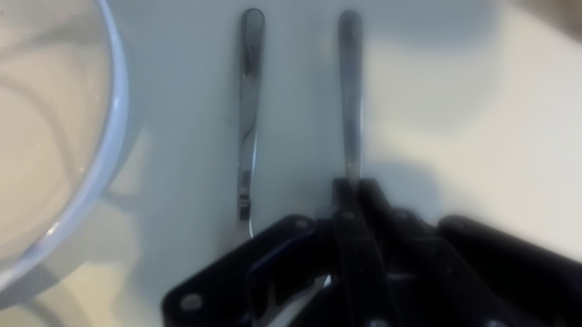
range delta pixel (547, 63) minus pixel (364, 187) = 5 cm.
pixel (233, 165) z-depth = 18 cm.
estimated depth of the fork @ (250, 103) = 18 cm.
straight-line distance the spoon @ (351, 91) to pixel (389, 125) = 3 cm.
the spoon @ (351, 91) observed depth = 18 cm.
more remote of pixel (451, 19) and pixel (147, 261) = Pixel (451, 19).
